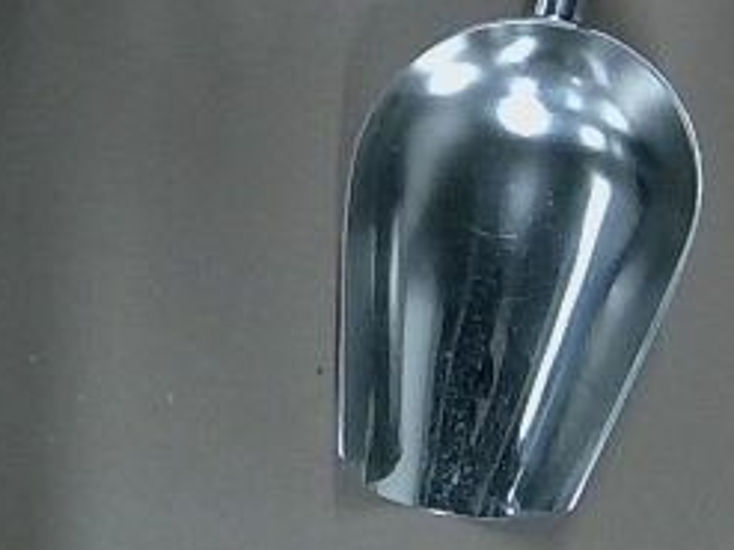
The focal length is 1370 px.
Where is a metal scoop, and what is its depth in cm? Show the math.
Pixel: (527, 167)
Opposite edges: (417, 60), (696, 153)
Size in the image = √((696 - 417)² + (153 - 60)²) = 294 px
Real size ≈ 8.2 cm
Distance from the camera = focal length × real size / size in the image = 1370 × 8.2 / 294 = 38.2 cm
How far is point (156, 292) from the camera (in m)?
0.419
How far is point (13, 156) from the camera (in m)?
0.422
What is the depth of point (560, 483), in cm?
39.8
